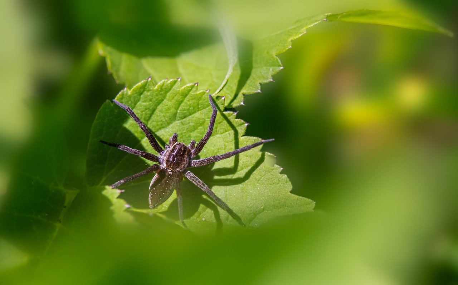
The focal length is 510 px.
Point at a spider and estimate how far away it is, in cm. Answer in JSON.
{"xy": [176, 164], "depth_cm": 9.1}
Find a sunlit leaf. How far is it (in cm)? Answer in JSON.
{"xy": [189, 123], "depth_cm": 9.1}
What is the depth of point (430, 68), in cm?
11.2
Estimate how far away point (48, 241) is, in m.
0.076
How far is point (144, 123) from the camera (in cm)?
8.9
